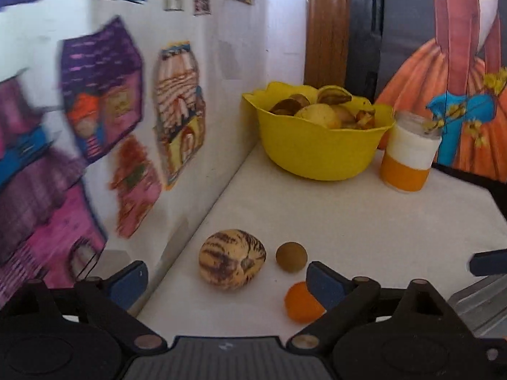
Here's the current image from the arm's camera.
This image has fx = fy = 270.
On a crowded shelf, which would be harder to squeeze into a gap, the small brown round fruit near x=292, y=256 or the striped melon-like fruit near x=232, y=259? the striped melon-like fruit
If a lid made to fit the small brown round fruit near x=292, y=256 were put over the striped melon-like fruit near x=232, y=259, would it be too small? yes
